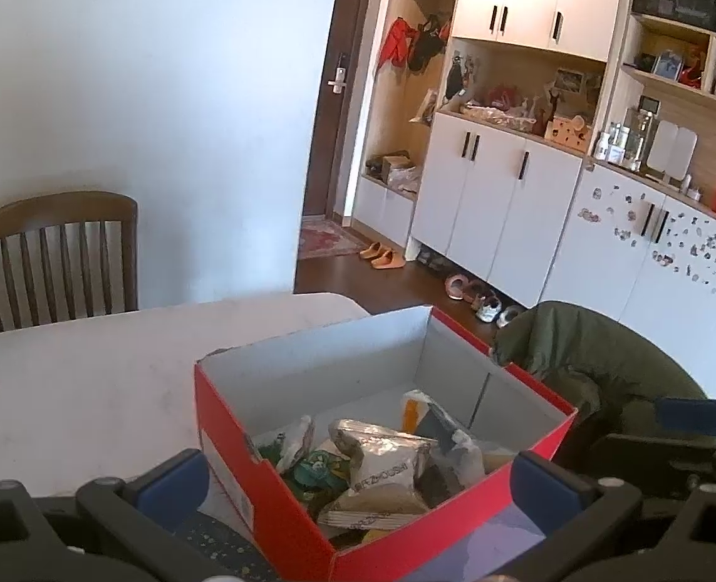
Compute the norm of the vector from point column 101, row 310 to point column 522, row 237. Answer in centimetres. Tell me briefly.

Taking depth into account, point column 101, row 310 and point column 522, row 237 are 183.9 centimetres apart.

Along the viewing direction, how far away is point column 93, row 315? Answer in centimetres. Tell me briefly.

The range from the camera to point column 93, row 315 is 110.8 centimetres.

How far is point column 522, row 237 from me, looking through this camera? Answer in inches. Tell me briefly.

Looking through the camera, point column 522, row 237 is about 85.3 inches away.

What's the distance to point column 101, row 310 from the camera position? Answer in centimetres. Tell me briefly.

Point column 101, row 310 lies at roughly 112.6 centimetres from the camera.

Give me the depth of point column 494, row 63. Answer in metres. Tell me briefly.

The distance from the camera to point column 494, row 63 is 2.483 metres.

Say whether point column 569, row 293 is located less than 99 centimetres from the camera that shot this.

no

